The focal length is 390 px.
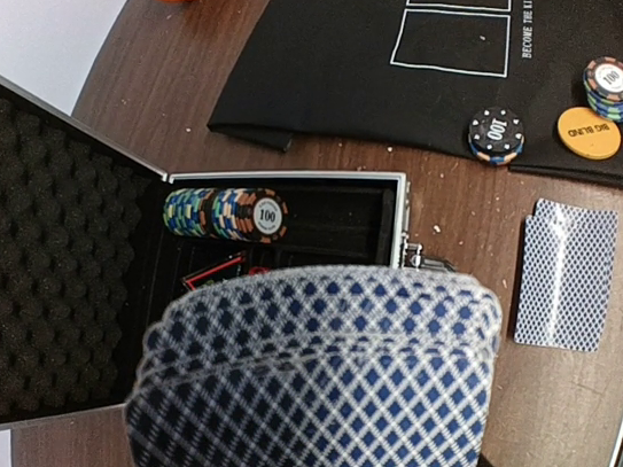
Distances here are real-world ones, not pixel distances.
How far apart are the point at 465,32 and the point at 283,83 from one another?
0.540 ft

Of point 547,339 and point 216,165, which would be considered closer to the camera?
point 547,339

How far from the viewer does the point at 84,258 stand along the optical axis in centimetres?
25.6

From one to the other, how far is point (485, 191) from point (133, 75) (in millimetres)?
454

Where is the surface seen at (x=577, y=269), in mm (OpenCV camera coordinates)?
(173, 22, 209)

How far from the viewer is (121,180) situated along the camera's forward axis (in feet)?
0.947

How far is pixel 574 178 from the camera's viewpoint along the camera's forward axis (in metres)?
0.225

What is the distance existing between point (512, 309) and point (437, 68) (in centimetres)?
19.5

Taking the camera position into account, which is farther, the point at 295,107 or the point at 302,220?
the point at 295,107

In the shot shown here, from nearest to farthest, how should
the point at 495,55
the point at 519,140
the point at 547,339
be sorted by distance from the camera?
the point at 547,339, the point at 519,140, the point at 495,55

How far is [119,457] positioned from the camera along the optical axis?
0.324m

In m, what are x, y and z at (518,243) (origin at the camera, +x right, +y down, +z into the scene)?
(0.138, 0.006, 0.233)

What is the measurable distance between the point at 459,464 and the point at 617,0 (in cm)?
39.9

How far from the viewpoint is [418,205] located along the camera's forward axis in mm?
267

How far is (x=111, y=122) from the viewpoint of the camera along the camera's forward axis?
0.445 m

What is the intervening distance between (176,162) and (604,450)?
17.40 inches

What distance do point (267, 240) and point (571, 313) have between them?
0.218 metres

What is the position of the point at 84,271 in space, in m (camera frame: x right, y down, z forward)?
(-0.172, 0.027, 0.257)

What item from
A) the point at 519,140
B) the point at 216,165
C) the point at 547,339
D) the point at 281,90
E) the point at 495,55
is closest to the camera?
the point at 547,339

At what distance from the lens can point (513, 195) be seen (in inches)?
9.51

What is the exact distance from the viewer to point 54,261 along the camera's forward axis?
9.04 inches

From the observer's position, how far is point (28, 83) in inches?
17.42

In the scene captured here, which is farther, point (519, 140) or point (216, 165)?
point (216, 165)
